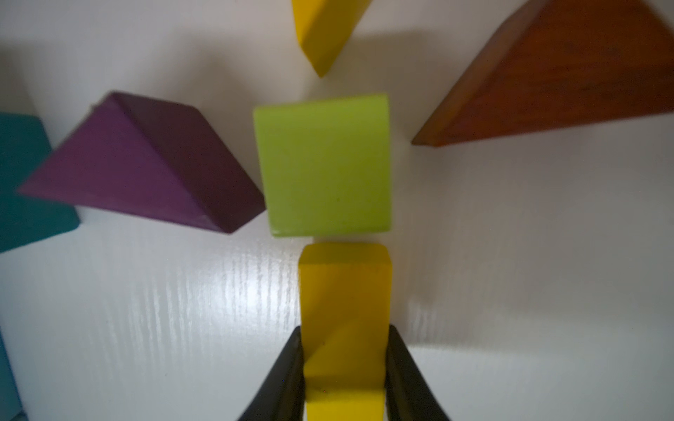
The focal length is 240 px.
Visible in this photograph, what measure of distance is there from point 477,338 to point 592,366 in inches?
2.00

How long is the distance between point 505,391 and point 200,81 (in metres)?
0.17

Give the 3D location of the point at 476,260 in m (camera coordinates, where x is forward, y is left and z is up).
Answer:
(0.093, -0.053, -0.020)

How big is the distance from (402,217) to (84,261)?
13.1 cm

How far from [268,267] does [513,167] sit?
99 millimetres

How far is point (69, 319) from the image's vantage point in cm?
10.4

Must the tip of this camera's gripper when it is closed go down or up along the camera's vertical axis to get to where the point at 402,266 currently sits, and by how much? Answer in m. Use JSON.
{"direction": "up", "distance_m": 0.028}

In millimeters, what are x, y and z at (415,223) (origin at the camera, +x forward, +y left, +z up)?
(90, -28, -6)

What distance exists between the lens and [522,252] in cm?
9.1

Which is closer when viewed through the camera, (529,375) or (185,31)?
(185,31)

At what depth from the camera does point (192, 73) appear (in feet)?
0.26

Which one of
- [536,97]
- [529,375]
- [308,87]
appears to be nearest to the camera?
[536,97]

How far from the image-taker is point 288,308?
0.10 meters

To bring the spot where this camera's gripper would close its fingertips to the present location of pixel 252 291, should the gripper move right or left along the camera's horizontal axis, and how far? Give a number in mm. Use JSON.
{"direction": "left", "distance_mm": 38}

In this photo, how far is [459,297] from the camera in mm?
96

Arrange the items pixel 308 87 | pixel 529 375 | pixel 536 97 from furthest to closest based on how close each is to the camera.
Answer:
pixel 529 375 > pixel 308 87 > pixel 536 97

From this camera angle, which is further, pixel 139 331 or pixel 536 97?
pixel 139 331

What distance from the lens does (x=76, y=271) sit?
0.10 meters

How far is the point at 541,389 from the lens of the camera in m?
0.10

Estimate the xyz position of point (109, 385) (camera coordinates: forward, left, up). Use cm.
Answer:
(11.2, 11.0, -7.9)

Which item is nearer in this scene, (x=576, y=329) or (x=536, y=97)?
(x=536, y=97)

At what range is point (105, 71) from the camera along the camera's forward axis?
0.08 meters

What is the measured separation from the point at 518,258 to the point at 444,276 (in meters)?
0.03

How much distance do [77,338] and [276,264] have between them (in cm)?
10.0

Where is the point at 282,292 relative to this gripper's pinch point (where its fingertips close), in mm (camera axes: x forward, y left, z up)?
(4, 25, 17)

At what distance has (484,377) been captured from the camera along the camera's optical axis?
105 mm

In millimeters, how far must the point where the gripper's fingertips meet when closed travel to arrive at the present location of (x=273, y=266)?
40
